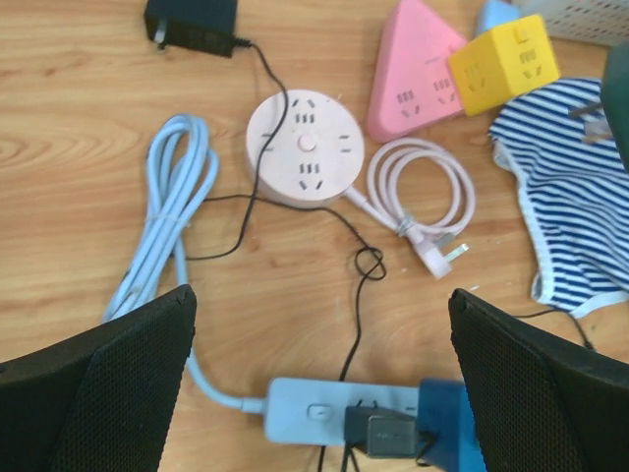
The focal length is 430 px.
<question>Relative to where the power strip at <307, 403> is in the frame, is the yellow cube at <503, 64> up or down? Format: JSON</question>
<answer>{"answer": "up"}</answer>
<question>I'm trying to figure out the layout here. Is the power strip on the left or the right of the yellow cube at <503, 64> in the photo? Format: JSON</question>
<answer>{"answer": "left"}</answer>
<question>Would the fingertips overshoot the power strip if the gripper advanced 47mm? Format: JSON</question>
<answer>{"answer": true}</answer>
